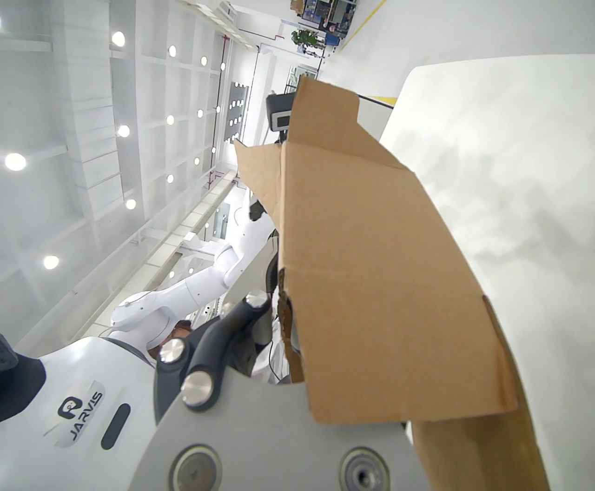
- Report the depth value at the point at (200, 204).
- 6.49m.
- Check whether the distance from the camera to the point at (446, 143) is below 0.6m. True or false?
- True.
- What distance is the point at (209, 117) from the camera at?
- 6.15m.
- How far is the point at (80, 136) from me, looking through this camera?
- 3.47m.
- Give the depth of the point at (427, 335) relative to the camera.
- 0.06m.
